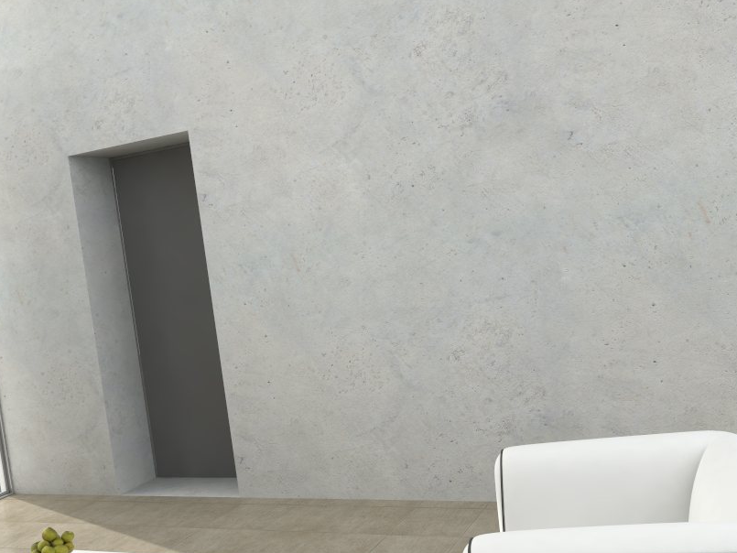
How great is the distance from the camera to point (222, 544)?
3.92m

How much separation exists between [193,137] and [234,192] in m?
0.40

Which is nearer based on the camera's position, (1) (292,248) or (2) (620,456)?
(2) (620,456)

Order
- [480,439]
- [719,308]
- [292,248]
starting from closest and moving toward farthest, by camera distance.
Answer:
[719,308] → [480,439] → [292,248]

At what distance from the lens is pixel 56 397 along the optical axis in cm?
518

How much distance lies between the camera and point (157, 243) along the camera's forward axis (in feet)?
16.9

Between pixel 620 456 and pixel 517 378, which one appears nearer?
pixel 620 456

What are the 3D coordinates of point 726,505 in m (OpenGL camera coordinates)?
(0.79, -0.51, -1.77)

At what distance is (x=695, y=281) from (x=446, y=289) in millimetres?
1151

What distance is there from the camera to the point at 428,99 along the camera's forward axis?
3951mm

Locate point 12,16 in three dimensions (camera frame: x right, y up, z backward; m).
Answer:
(-2.18, 1.59, -5.03)

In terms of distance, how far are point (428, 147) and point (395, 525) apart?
1828 mm

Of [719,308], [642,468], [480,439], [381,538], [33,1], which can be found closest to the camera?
[642,468]

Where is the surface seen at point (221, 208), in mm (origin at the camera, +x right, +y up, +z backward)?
(-816, 378, -4520)

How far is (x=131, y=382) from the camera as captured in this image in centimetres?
524

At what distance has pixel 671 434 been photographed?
88.7 inches

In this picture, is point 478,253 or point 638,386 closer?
point 638,386

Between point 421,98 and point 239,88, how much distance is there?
1057 mm

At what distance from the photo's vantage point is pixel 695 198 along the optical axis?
3484mm

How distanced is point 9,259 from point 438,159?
9.72ft

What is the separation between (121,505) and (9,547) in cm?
66

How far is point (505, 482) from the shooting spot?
2302mm

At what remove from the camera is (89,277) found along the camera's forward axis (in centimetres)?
501
